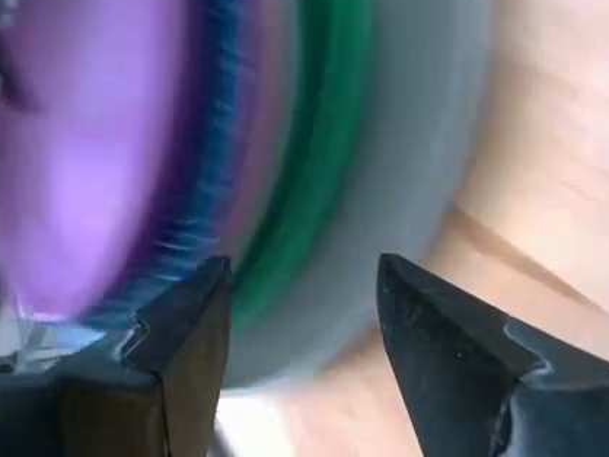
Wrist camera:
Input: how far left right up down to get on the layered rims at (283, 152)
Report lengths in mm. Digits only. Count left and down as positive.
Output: [6, -14]
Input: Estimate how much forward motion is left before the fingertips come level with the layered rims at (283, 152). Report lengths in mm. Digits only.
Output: 55
